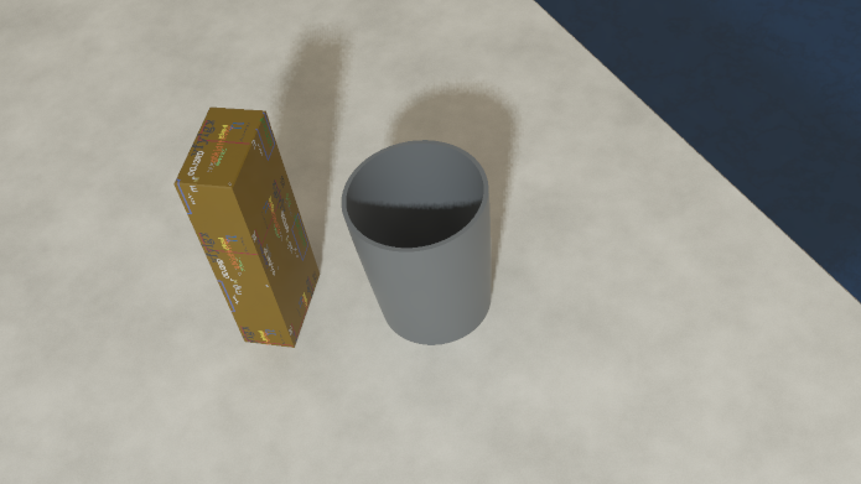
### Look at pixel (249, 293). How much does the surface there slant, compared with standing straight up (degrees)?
0

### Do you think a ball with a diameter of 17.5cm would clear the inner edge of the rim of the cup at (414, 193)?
no

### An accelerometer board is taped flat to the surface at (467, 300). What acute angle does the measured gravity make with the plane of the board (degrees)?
5

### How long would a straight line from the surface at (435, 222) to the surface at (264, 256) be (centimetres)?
12.9

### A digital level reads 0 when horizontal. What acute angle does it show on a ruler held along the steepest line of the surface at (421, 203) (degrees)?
86

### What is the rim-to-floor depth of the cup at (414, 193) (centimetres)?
10.4

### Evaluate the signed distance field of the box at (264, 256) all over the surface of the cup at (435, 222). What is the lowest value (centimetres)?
4.1

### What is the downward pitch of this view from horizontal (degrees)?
50

